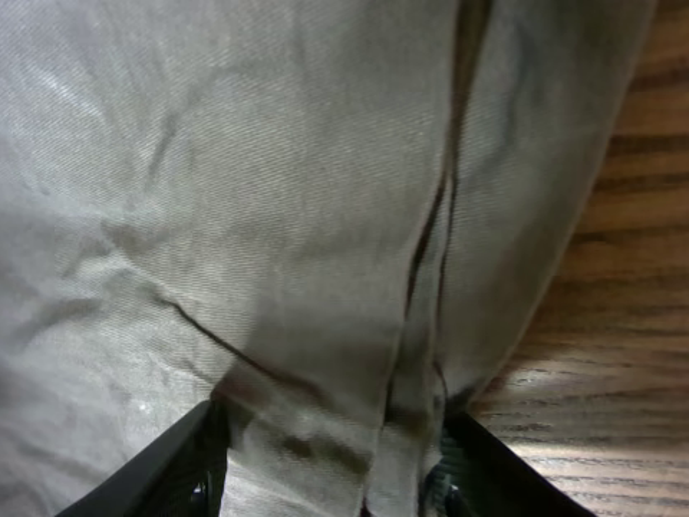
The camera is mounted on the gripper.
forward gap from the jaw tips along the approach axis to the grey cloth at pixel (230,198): 12 mm
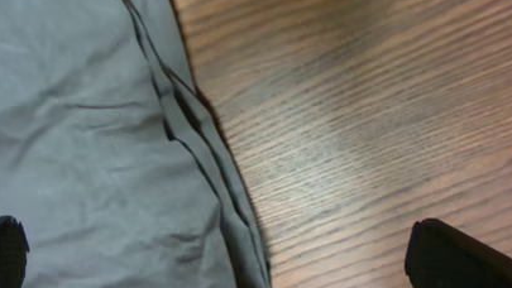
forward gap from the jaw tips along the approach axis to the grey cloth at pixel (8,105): 139 mm
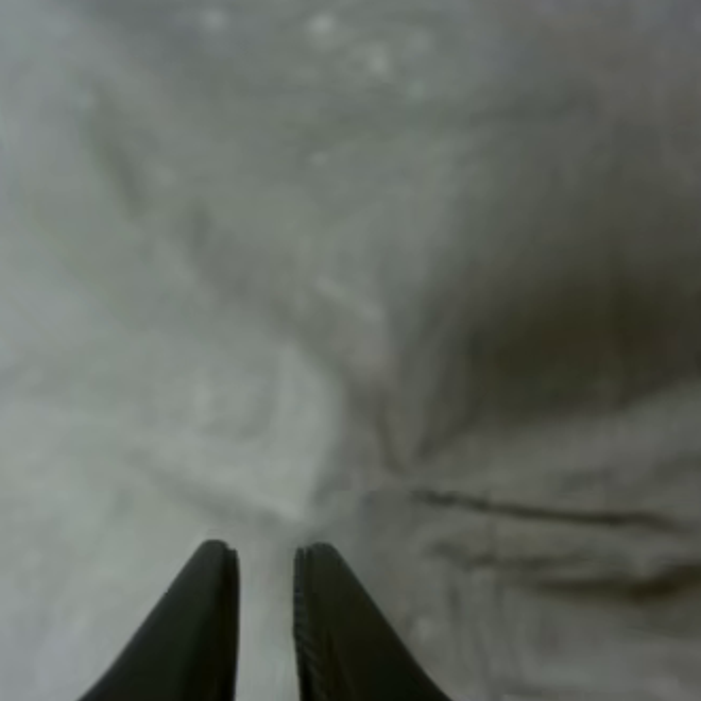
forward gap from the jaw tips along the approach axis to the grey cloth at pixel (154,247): 88 mm
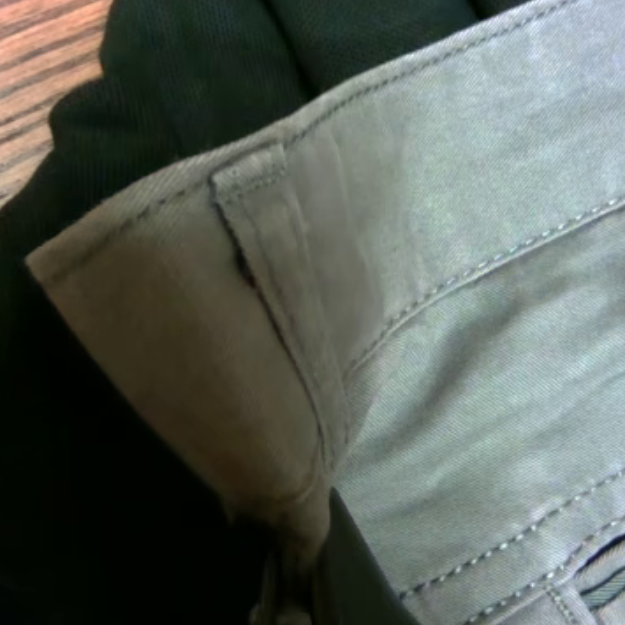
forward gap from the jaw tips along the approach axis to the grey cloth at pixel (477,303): 23 mm
